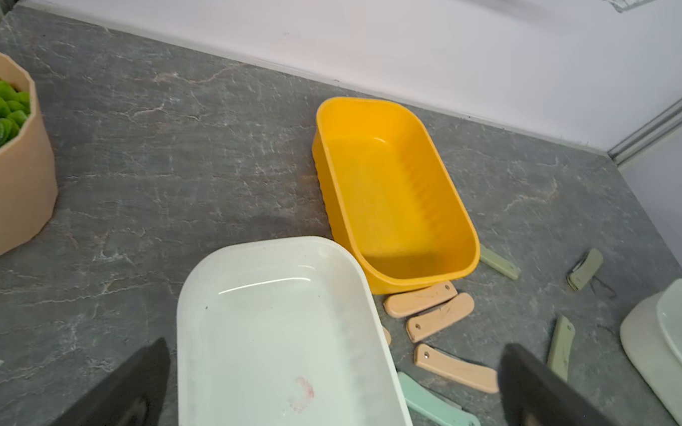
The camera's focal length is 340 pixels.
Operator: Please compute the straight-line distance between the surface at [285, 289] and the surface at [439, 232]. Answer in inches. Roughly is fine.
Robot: ~8 in
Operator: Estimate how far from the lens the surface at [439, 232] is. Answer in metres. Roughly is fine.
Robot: Around 0.45 m.
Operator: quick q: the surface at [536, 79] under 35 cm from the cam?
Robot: No.
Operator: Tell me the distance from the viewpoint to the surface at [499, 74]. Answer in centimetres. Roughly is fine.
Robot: Its depth is about 62 cm.
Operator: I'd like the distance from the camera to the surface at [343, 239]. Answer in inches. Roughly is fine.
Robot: Maybe 14 in.
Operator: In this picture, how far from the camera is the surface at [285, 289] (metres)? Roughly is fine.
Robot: Estimated at 0.36 m.
